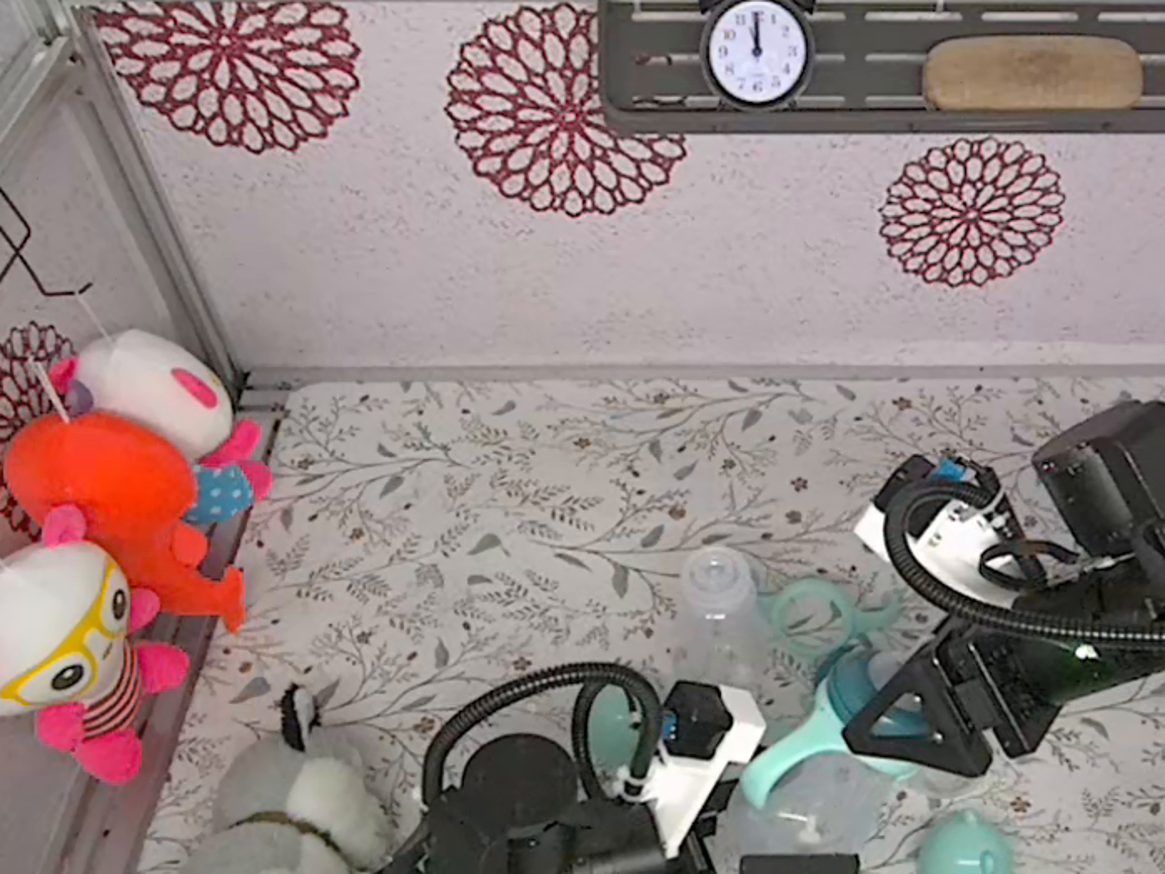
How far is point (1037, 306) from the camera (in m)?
1.236
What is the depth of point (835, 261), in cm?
119.4
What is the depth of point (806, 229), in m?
1.158
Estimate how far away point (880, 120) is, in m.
0.940
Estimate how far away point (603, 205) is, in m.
1.133
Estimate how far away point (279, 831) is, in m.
0.833
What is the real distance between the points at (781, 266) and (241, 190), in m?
0.495
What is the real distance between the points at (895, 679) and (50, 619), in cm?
57.8
